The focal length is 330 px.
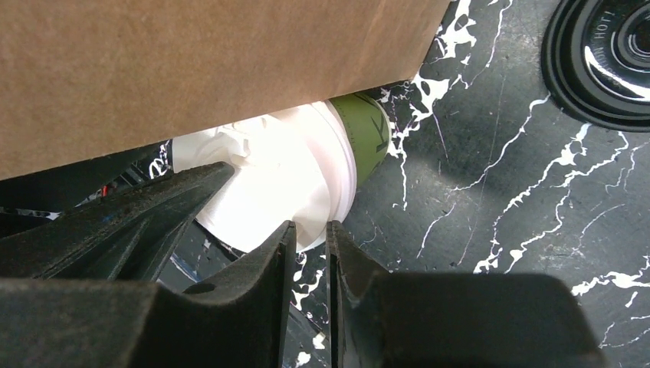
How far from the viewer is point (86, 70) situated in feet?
0.205

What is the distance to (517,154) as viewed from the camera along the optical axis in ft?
0.677

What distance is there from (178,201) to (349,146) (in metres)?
0.076

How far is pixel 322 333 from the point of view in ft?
1.088

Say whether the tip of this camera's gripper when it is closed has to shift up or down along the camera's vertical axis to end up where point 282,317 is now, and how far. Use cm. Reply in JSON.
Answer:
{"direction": "down", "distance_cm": 3.1}

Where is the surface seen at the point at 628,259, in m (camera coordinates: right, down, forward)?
(0.177, 0.042, 0.192)

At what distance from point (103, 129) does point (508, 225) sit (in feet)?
0.748

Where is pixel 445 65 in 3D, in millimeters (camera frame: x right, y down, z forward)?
(77, -79, 213)

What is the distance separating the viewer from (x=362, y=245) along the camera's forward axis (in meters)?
0.279

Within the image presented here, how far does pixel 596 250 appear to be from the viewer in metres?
0.199

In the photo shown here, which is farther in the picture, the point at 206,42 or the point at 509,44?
the point at 509,44

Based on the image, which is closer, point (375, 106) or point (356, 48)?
point (356, 48)

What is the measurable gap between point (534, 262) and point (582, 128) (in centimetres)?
8.9

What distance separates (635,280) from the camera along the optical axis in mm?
193

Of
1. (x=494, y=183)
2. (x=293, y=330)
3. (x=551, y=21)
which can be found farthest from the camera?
(x=293, y=330)

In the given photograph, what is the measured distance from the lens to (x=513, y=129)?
20.4cm

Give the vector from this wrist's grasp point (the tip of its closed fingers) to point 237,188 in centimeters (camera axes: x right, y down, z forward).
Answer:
(-3.4, -1.7, 0.8)

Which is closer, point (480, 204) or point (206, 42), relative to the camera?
point (206, 42)

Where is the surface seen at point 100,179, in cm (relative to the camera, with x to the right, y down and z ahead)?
(-9.7, -0.4, 14.2)

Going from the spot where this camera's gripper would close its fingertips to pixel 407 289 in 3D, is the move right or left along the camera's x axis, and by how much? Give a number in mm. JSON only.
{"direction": "right", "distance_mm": 16}

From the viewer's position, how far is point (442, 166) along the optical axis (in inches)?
9.08

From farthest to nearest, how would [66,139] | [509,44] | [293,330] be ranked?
[293,330], [509,44], [66,139]

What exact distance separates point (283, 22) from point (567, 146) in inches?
7.19

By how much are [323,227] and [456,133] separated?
0.412ft

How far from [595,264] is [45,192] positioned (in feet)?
0.943

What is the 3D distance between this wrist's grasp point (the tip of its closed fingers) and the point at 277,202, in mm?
18

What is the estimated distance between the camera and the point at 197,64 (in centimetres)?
8.2
